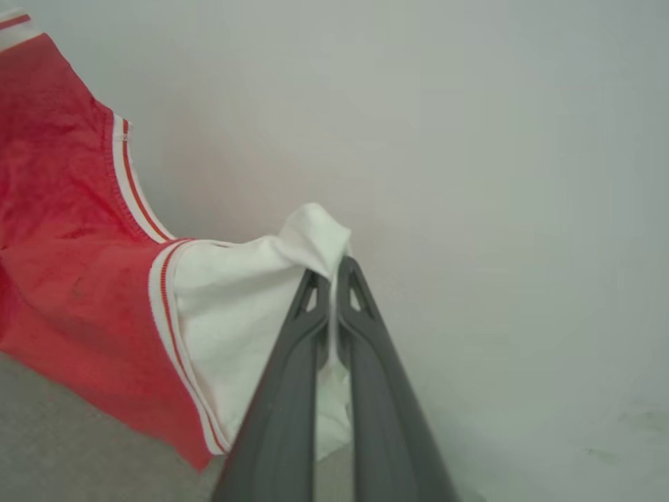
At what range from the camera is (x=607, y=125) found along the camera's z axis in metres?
0.272

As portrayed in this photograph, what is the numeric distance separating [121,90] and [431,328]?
465 mm

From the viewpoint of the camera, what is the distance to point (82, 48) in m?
0.395

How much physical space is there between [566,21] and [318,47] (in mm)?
202

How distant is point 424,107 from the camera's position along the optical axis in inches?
12.20

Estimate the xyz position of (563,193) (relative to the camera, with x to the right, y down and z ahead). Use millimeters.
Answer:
(209, -53, 308)

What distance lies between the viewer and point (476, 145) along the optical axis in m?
0.312

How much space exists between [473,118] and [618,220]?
0.531 feet

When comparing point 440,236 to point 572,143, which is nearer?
point 572,143

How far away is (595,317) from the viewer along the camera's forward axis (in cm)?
33.9

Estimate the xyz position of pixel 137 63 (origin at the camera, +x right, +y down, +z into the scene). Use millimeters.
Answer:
(-230, -219, 381)

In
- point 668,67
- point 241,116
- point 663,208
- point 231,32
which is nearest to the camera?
point 668,67

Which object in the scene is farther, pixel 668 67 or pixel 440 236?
pixel 440 236

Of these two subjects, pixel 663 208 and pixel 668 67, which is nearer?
pixel 668 67

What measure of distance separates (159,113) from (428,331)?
406mm

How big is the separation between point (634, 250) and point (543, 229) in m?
0.082

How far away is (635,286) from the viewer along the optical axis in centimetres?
32.8

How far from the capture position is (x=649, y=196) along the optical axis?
286 millimetres

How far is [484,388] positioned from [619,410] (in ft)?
0.371

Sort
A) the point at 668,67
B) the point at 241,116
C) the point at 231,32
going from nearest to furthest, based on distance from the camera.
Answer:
1. the point at 668,67
2. the point at 231,32
3. the point at 241,116

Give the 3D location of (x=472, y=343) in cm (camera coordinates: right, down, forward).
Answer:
(14.3, 9.6, 35.5)

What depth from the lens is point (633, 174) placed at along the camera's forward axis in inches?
11.12

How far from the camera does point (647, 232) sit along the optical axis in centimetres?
30.0
